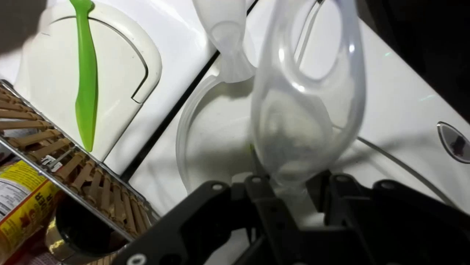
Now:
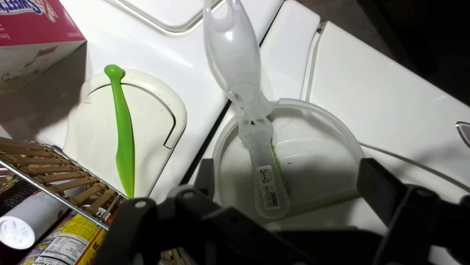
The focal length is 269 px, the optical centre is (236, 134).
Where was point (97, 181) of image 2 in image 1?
[51, 127]
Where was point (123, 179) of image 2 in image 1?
[82, 129]
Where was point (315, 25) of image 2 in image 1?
out of view
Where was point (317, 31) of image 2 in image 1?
[317, 1]
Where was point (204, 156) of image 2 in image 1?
[175, 118]
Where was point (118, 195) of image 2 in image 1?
[74, 146]
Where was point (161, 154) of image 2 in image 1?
[128, 108]
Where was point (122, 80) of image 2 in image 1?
[91, 14]
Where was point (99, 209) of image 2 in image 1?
[46, 157]
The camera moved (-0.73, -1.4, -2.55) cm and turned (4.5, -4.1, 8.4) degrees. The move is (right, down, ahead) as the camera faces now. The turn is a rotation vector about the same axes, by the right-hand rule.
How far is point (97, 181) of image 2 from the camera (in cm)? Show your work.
Match in image 1: (51, 127)
Lens distortion: small
Without the rotation = (51, 127) rotated by (-4.5, 4.1, -8.4) degrees = (80, 173)
Parallax in x = 80 - 97 = -17 px
Pixels from centre = 80 - 236 = -156 px
Depth = (focal length * move right - pixels from centre * move ahead) / parallax = (269 * (-0.73) - (-156) * (-2.55)) / (-17) = (-196.37 - 397.8) / (-17) = -594.17 / (-17) = 35.0 cm
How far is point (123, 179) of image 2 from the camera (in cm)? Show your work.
Match in image 1: (82, 129)
Lens distortion: small
Without the rotation = (82, 129) rotated by (-4.5, 4.1, -8.4) degrees = (108, 170)
Parallax in x = 108 - 123 = -15 px
Pixels from centre = 108 - 236 = -128 px
Depth = (focal length * move right - pixels from centre * move ahead) / parallax = (269 * (-0.73) - (-128) * (-2.55)) / (-15) = (-196.37 - 326.4) / (-15) = -522.77 / (-15) = 34.9 cm
